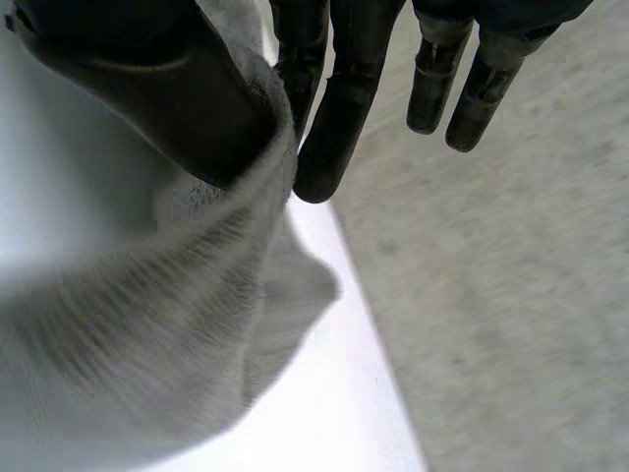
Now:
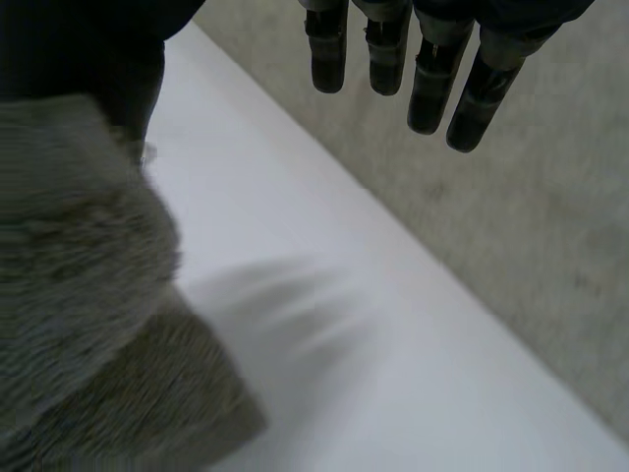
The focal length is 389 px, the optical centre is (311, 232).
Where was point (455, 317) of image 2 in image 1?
[356, 348]
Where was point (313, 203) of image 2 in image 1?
[289, 215]
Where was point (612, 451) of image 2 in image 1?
out of view
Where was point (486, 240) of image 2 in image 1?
[407, 301]
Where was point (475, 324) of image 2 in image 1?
[368, 361]
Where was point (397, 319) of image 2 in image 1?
[312, 331]
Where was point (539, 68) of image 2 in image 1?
[500, 192]
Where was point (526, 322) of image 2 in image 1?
[408, 375]
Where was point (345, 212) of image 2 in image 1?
[310, 233]
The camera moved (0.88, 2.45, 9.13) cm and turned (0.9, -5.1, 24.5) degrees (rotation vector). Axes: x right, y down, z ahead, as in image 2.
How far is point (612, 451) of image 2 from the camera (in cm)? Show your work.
Match in image 1: out of view, so can't triangulate
Depth by eye ≈ 42.3 cm
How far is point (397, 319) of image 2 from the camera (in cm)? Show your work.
Match in image 1: (312, 331)
Lens distortion: small
With the camera's turn undone = (312, 331) rotated by (-0.9, 5.1, -24.5) degrees = (389, 321)
Shift in x = 389 - 397 = -8 px, too small to triangulate
Depth by eye ≈ 39.4 cm
